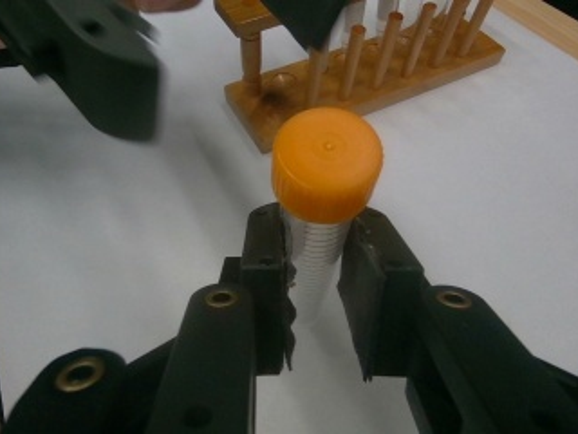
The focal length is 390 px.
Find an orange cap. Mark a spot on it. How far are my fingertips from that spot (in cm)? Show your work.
Where the fingertips would meet: pixel (306, 247), depth ~ 11.2 cm
Orange cap: pixel (327, 149), depth ~ 6.1 cm
Forward = object depth - fingertip depth = 6.1 - 11.2 = -5.1 cm
Right of the fingertips ~ -0.1 cm
Down from the fingertips ~ -1.9 cm
Total distance = sqrt(forward**2 + right**2 + down**2) = sqrt((-5.1)**2 + (-0.1)**2 + (-1.9)**2) = 5.4 cm
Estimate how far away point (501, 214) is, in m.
0.261
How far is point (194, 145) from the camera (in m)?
0.292
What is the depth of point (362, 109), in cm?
30.5
